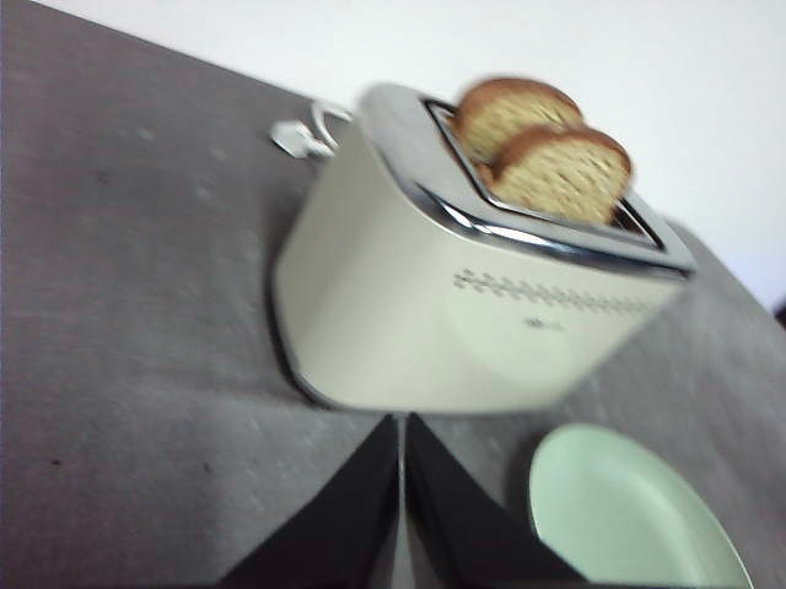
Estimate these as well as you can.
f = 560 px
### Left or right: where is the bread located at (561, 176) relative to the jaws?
right

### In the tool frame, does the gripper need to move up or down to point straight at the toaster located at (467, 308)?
down

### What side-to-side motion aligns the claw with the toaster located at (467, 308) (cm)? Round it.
right by 4

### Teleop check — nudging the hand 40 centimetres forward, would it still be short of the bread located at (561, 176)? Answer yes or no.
no

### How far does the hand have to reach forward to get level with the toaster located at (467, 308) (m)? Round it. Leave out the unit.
0.19

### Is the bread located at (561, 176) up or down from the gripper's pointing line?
up

